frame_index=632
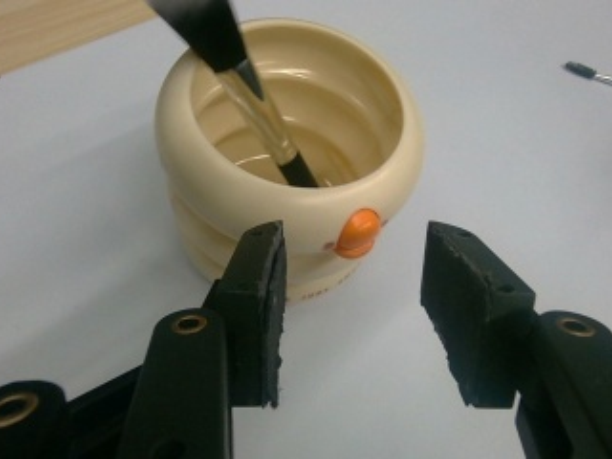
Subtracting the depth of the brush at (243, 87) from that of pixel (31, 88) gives 92 mm.
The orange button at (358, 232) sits 139 mm from the camera.
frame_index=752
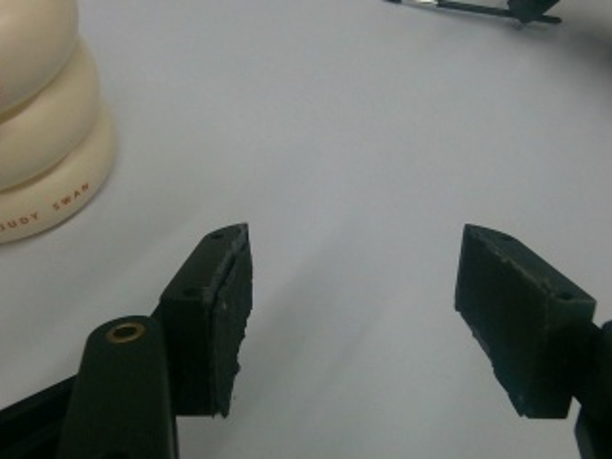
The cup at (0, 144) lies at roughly 143 mm from the camera.
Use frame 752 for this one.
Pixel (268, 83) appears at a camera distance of 271 mm.
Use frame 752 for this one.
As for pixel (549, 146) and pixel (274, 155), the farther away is pixel (549, 146).
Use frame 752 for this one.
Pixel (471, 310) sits 92 mm from the camera.
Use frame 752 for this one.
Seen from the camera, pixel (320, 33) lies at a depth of 309 mm.
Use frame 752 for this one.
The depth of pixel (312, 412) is 173 mm.
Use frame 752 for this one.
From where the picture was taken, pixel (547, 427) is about 187 mm away.
